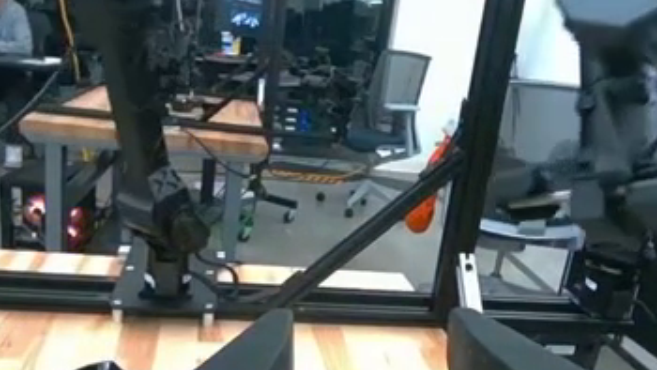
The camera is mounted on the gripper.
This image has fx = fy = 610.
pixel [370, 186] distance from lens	3.94 m
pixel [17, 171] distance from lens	2.52 m
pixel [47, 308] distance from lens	0.71 m
